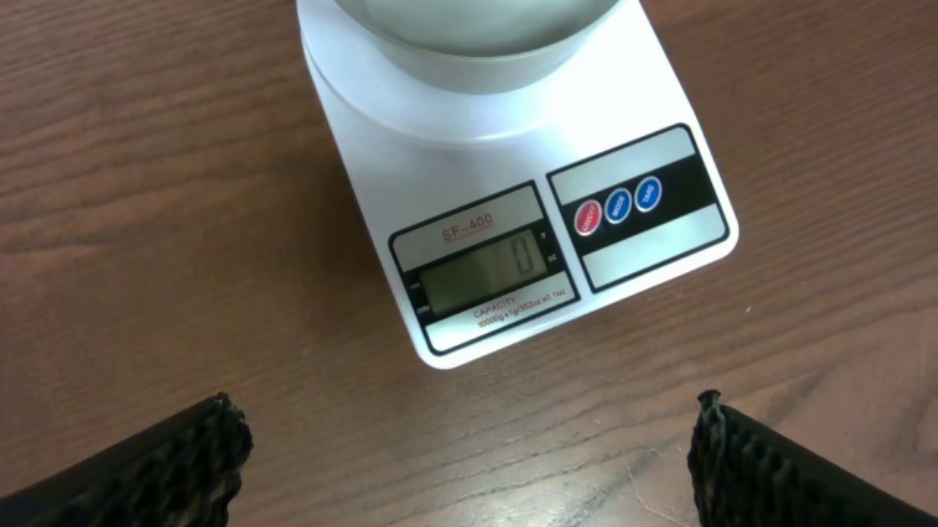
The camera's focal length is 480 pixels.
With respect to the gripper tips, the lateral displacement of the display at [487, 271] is 0.7cm right.
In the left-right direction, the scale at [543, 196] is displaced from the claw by 3.1cm right.
